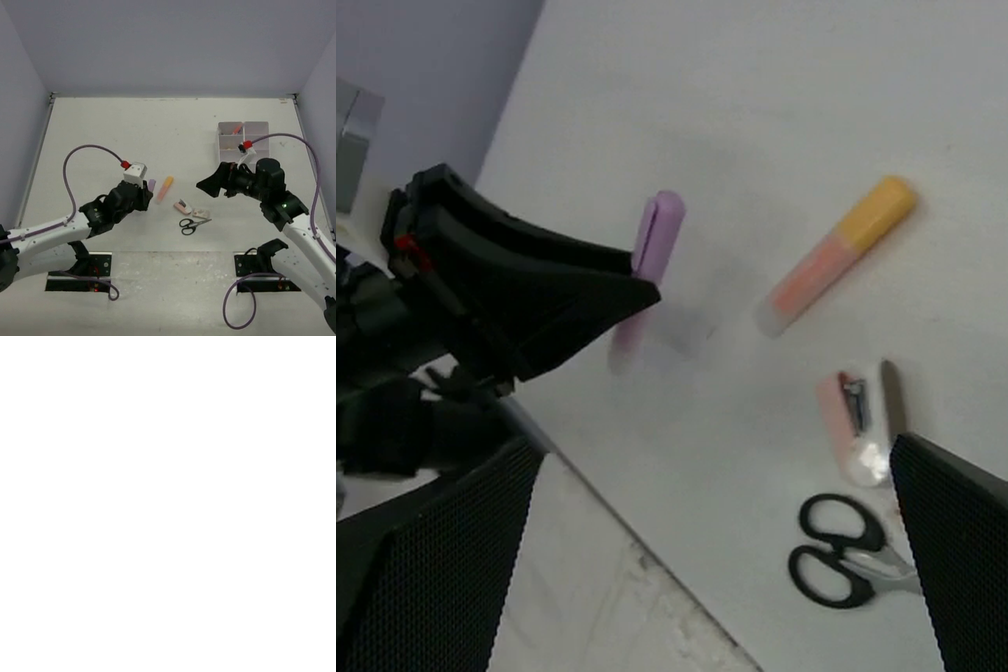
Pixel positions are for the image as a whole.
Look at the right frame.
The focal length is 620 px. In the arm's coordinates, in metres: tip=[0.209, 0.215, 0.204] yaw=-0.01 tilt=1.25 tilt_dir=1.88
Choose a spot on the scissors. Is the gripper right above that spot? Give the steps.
Scissors: at (832, 552)
Spot straight below the gripper: (997, 470)
Error right in the image ~ -0.090 m
Error up in the image ~ -0.040 m
Image right, in the arm's axes = (cos(yaw), sin(yaw)) = (cos(-0.01), sin(-0.01)) = (1.000, -0.010)
Image up, in the arm's axes = (-sin(yaw), cos(yaw)) = (0.010, 1.000)
Move = error right * image right + error up * image up = -0.090 * (1.000, -0.010) + (-0.040) * (0.010, 1.000) = (-0.090, -0.039) m
Target = tip + move = (0.209, 0.215) + (-0.090, -0.039) = (0.119, 0.176) m
Length of the move = sqrt((-0.090)**2 + (-0.039)**2) = 0.098 m
Lined up (within 0.02 m)? 0.098 >= 0.02, so no
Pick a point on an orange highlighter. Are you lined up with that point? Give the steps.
Orange highlighter: at (840, 253)
Spot straight below the gripper: (997, 470)
Error right in the image ~ -0.068 m
Error up in the image ~ 0.122 m
Image right, in the arm's axes = (cos(yaw), sin(yaw)) = (cos(-0.01), sin(-0.01)) = (1.000, -0.010)
Image up, in the arm's axes = (-sin(yaw), cos(yaw)) = (0.010, 1.000)
Move = error right * image right + error up * image up = -0.068 * (1.000, -0.010) + 0.122 * (0.010, 1.000) = (-0.067, 0.123) m
Target = tip + move = (0.209, 0.215) + (-0.067, 0.123) = (0.142, 0.338) m
Length of the move = sqrt((-0.067)**2 + 0.123**2) = 0.140 m
Lined up (within 0.02 m)? 0.140 >= 0.02, so no
